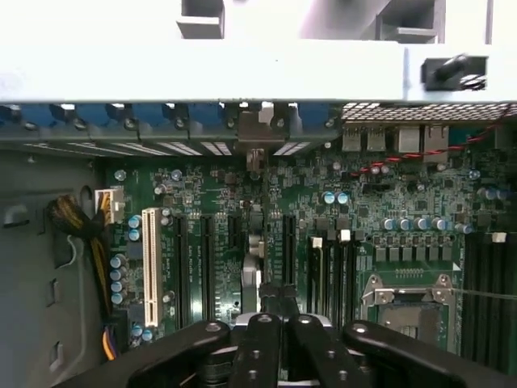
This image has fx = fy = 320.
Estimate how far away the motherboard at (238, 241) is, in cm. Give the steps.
Real span ≈ 27.5 cm
Edge pixels: (111, 239), (468, 246)
Span in the image = √((468 − 111)² + (246 − 239)²) = 357 px
Distance = focal length × real span / span in the image = 320 × 27.5 / 357 = 24.6 cm
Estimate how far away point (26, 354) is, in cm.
16.0
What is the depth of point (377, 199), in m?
0.243
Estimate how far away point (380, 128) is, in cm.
22.1
